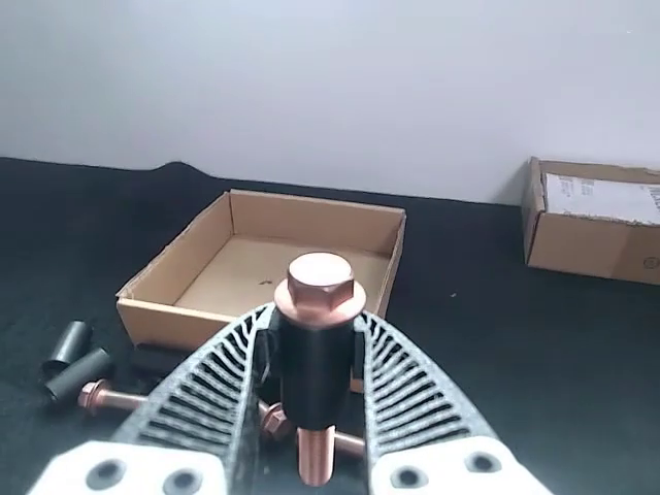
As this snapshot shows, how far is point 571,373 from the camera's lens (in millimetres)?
282

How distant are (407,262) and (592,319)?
139 millimetres

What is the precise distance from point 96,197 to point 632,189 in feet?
1.712

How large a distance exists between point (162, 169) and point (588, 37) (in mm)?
458

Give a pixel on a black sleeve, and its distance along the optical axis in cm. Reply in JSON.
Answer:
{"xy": [311, 372], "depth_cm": 11.9}

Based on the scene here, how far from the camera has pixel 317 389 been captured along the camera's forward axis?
0.399 feet

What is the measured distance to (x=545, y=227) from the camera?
0.354 meters

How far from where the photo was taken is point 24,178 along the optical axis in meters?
0.539

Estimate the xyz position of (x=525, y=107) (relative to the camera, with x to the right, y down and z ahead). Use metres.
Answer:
(0.168, -0.129, 0.429)

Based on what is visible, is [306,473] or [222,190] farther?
[222,190]

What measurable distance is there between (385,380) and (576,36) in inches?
15.84

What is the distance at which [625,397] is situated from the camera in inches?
10.54

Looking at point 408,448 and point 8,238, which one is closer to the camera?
point 408,448

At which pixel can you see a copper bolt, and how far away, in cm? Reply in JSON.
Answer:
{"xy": [321, 286], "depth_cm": 11.3}

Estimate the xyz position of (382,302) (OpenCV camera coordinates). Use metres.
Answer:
(0.026, 0.036, 0.307)

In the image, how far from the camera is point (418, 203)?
0.479 m

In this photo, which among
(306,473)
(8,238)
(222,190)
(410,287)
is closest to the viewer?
(306,473)

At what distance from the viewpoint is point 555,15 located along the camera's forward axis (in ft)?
1.271

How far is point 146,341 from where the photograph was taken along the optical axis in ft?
0.969
